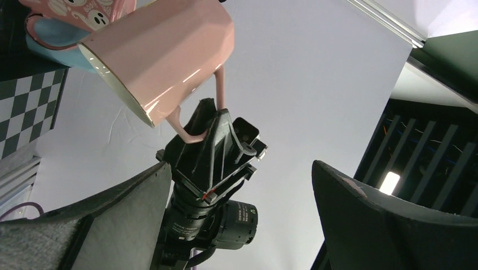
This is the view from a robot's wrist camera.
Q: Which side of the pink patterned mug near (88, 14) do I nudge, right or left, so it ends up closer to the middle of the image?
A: Left.
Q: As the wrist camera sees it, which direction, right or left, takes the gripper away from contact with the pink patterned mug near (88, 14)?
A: Right.
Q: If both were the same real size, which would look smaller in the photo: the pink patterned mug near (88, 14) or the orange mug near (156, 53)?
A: The pink patterned mug.
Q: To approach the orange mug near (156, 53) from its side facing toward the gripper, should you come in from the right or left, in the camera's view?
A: Right.
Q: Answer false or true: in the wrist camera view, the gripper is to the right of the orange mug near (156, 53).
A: True.
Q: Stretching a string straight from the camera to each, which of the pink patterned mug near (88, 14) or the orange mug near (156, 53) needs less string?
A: The orange mug.
